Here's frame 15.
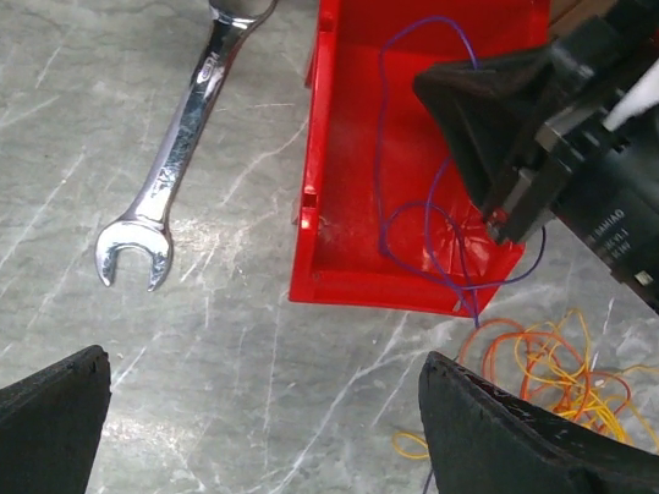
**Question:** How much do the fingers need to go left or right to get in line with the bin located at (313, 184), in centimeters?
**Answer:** 1.9 centimetres right

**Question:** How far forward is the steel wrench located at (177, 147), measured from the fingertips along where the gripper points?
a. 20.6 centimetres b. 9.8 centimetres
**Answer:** a. 20.6 centimetres

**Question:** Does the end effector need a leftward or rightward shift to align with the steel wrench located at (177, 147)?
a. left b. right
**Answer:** a. left

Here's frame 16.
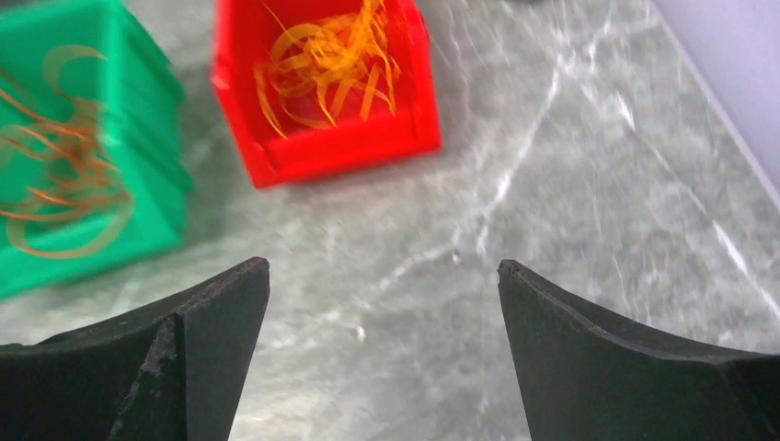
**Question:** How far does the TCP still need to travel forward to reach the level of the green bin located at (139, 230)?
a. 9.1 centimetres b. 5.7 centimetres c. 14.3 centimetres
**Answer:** b. 5.7 centimetres

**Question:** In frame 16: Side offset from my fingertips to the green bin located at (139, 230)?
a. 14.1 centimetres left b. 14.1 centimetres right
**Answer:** a. 14.1 centimetres left

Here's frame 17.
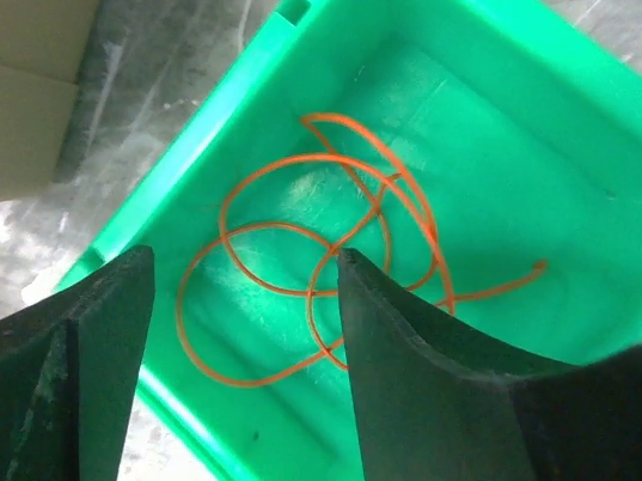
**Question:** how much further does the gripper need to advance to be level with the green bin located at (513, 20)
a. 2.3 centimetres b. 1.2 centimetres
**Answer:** a. 2.3 centimetres

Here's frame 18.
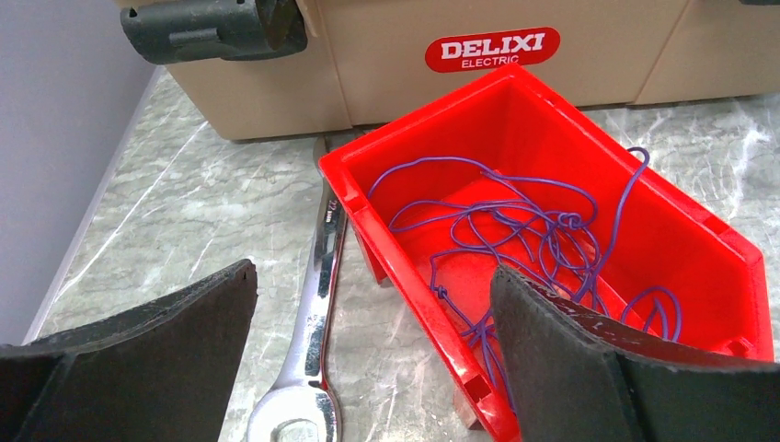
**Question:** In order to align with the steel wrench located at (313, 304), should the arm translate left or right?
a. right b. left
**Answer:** b. left

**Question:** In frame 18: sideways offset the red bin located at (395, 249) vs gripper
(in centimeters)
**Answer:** 0.9 centimetres right

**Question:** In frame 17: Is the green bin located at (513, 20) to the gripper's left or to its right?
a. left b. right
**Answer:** b. right

